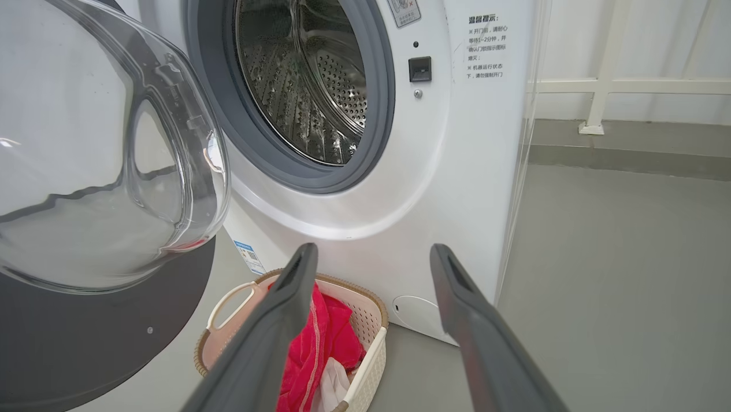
Who's closer to the camera, pixel 263,102 or pixel 52,275? Return JSON. -> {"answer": "pixel 52,275"}
Who's closer to the camera, pixel 423,223 or pixel 411,98? Return JSON. -> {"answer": "pixel 411,98"}
Who's closer to the camera, pixel 190,341 or pixel 416,106? Return JSON. -> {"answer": "pixel 416,106"}
What's the z-distance of pixel 647,276 from the camera, in millimeters? Return JSON. -> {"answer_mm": 562}
Distance between pixel 52,275 and pixel 411,98 please
Answer in millimeters. Return JSON. -> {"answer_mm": 370}
